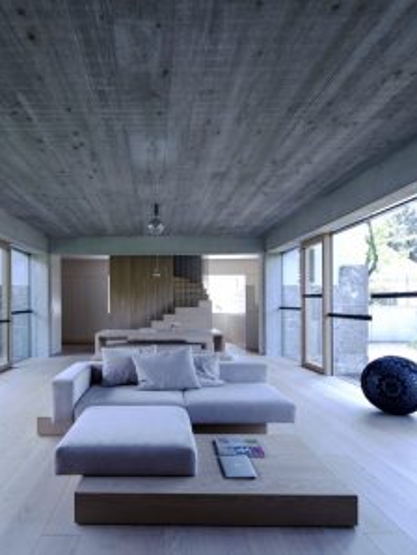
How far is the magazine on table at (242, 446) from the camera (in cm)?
264.5
